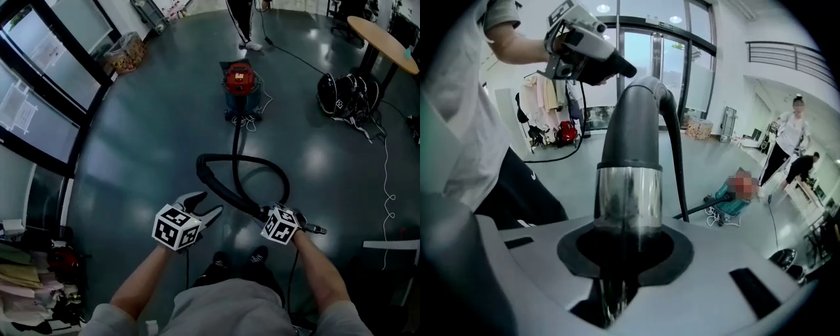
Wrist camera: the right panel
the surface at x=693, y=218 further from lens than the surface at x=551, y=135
no

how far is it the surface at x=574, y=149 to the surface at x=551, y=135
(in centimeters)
56

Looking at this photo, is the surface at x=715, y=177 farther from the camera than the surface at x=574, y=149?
no

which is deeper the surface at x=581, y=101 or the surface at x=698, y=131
surface at x=698, y=131

